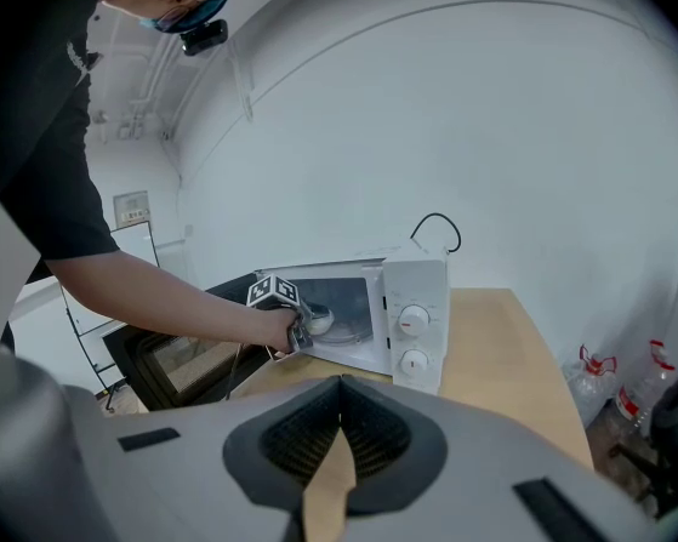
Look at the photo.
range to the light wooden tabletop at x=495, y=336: 32.8 centimeters
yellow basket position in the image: not in frame
